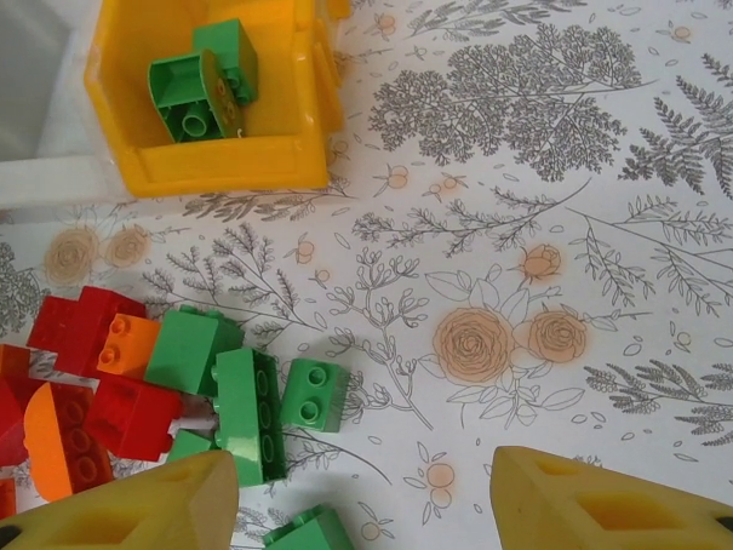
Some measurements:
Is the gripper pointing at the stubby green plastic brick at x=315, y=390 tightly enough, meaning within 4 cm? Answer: Nope
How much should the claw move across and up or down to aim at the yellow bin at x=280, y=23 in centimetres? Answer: 5.3 left and 10.2 up
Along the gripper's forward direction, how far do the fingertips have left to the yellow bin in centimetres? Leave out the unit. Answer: 30.6
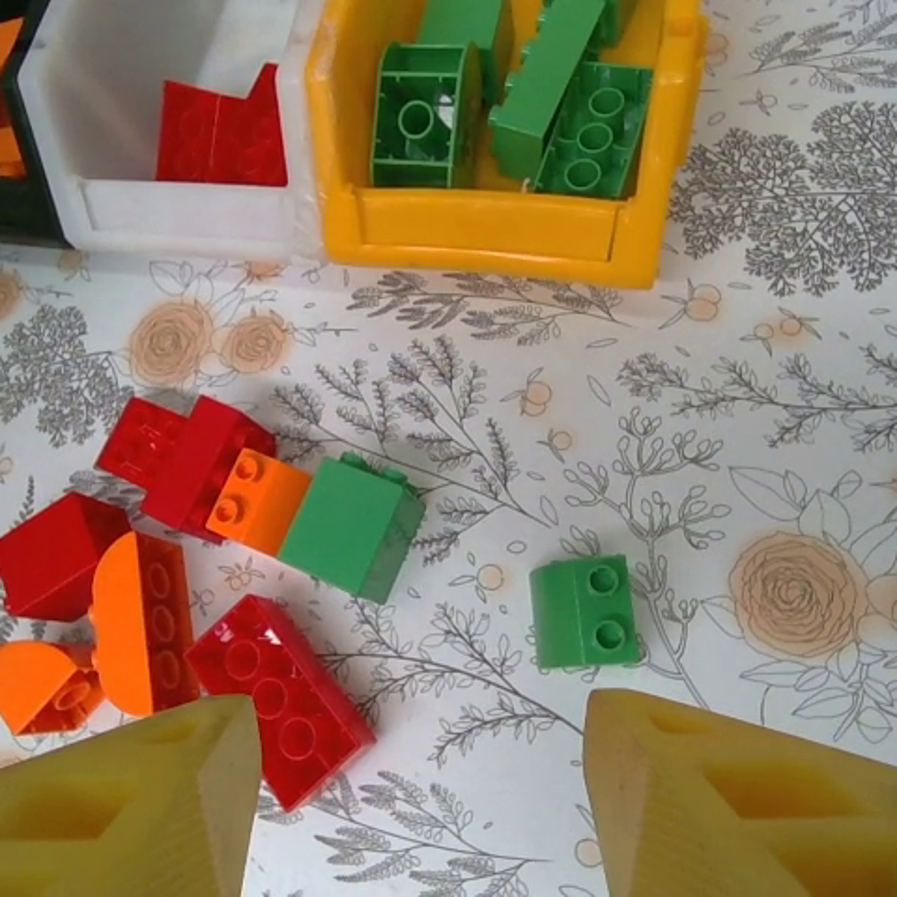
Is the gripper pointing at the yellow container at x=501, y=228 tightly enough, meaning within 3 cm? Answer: Nope
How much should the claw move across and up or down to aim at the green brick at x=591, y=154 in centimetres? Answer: 6.6 right and 5.7 up
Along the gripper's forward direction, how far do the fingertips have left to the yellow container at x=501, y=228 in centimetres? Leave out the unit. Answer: 18.7
